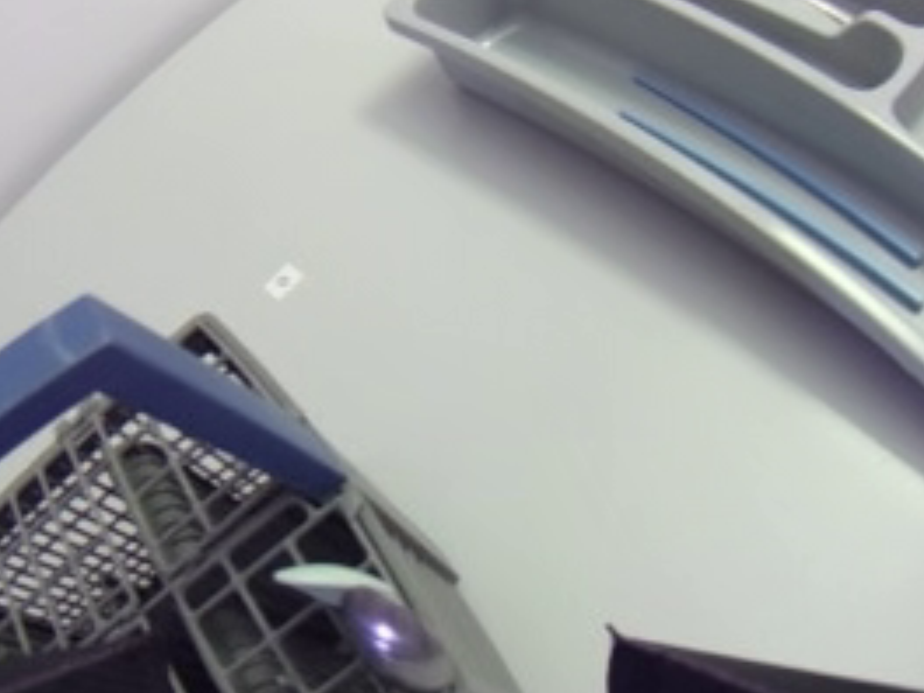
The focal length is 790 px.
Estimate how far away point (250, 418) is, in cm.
17.5
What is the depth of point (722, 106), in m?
0.34
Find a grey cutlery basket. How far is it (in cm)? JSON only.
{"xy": [134, 540], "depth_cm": 22.6}
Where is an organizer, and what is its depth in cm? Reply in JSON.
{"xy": [705, 19], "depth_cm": 30.7}
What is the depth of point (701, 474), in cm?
29.0
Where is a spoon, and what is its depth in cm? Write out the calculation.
Location: (393, 638)
Opposite edges: (313, 564), (444, 686)
Size in the image = sqrt((444 - 313)^2 + (686 - 564)^2) = 179 px
Physical size: about 4.1 cm
Distance = focal length * physical size / size in the image = 790 * 4.1 / 179 = 18.1 cm
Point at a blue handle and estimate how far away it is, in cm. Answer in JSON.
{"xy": [89, 351], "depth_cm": 12.9}
